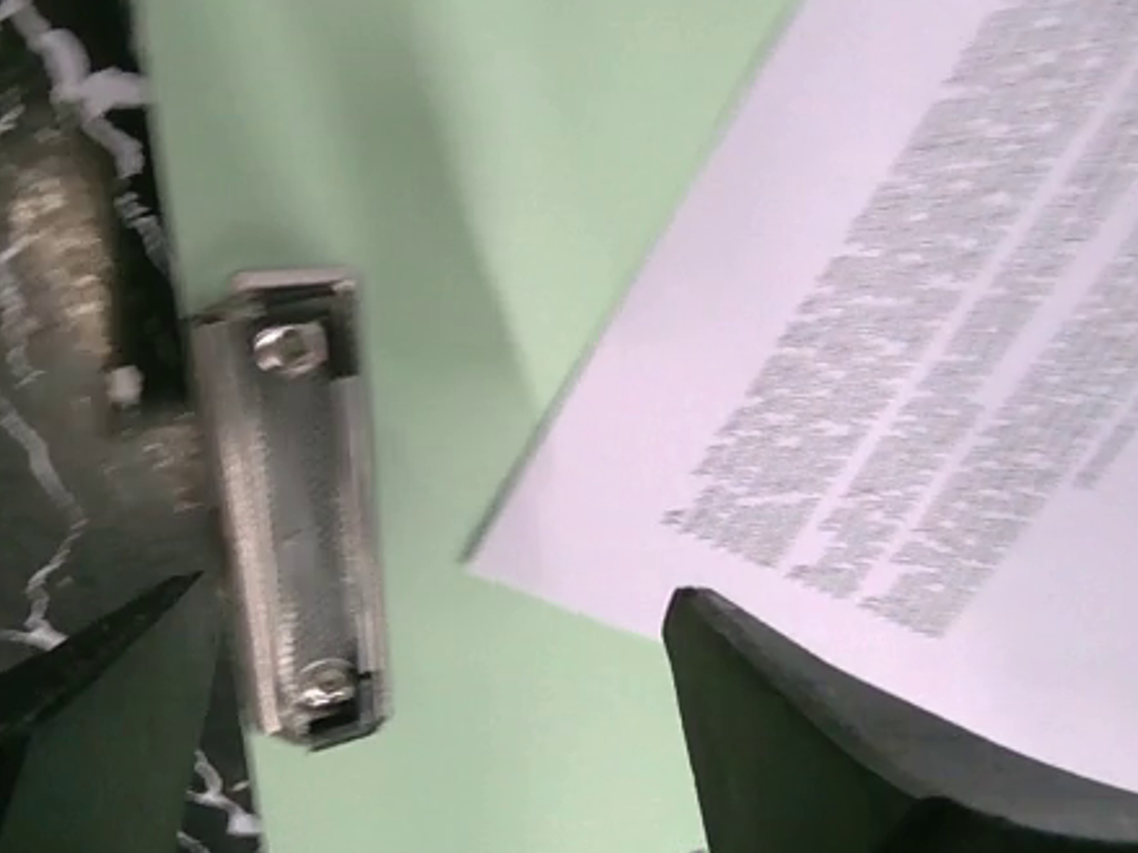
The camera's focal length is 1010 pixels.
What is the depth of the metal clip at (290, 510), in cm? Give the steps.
Physical span: about 2.9 cm
Edge pixels: (220, 517), (373, 502)
Span in pixels = sqrt((373 - 220)^2 + (517 - 502)^2) = 154 px
Distance = focal length * physical span / span in pixels = 1010 * 2.9 / 154 = 19.0 cm
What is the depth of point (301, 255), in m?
0.17
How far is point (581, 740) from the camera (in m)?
0.23
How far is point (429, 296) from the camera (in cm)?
18.0
